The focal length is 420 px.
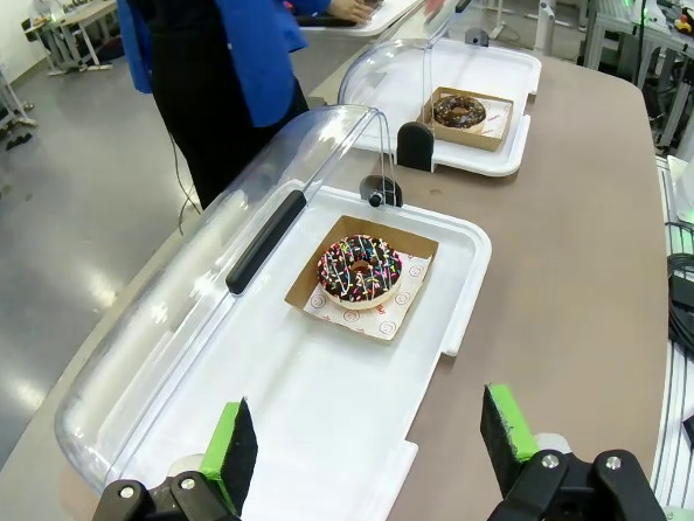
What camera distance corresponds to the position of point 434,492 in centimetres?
34.7

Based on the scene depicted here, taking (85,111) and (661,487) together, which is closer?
(661,487)

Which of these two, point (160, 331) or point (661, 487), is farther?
point (661, 487)

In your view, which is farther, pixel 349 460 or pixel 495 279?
pixel 495 279

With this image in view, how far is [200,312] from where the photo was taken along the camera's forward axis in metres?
0.27

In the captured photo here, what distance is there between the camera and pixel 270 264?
52.9 centimetres

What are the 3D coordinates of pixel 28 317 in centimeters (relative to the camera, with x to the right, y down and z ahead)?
(-159.9, 27.0, 168.5)

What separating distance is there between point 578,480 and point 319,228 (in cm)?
49.2

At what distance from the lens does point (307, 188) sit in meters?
0.33

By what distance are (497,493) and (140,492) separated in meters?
0.36

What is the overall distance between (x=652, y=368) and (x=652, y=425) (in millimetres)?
71

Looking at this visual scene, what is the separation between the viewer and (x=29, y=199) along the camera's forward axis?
2.31 m

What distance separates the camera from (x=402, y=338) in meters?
0.45

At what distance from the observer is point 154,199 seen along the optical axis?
2077 millimetres

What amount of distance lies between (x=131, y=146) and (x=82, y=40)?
237.3 centimetres

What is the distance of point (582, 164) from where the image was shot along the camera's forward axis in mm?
606

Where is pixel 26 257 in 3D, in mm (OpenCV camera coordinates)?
(-1856, -32, 1954)

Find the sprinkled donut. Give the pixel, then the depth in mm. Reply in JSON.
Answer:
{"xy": [360, 271], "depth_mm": 465}
